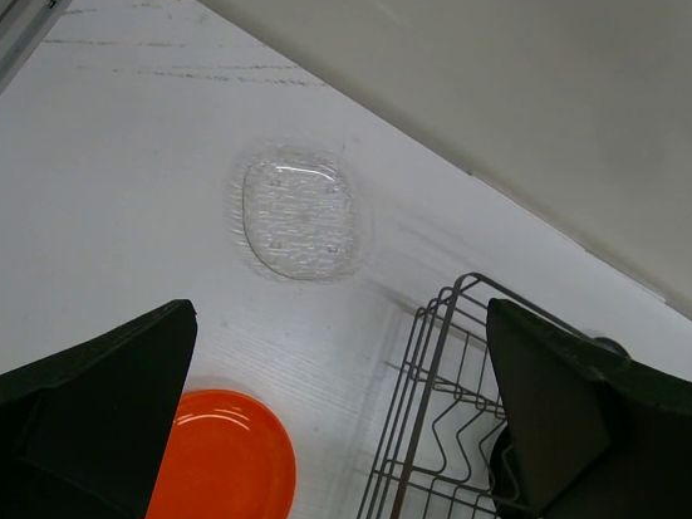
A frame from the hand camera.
Depth to the surface at <602, 381>, please. (Unit: centimetres) No need to be exact. Use a full sentence.
Answer:
In camera coordinates, the surface at <602, 381> has a depth of 8 centimeters.
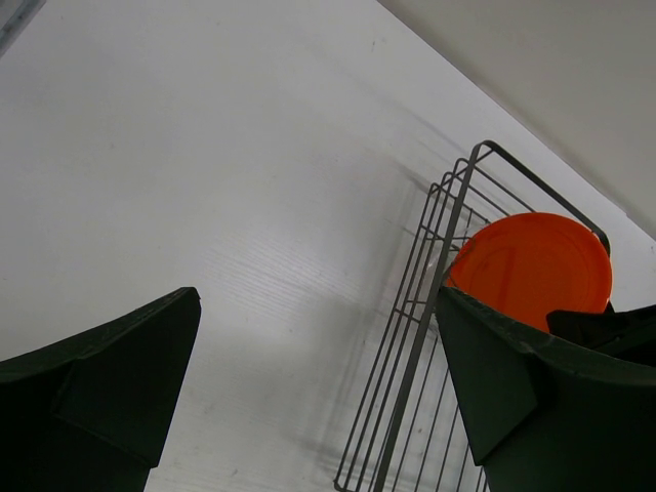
Depth to the surface at <609, 202>, please. (Unit: centimetres) No need to be exact. Use a full sentence.
Answer:
In camera coordinates, the surface at <609, 202> has a depth of 73 centimeters.
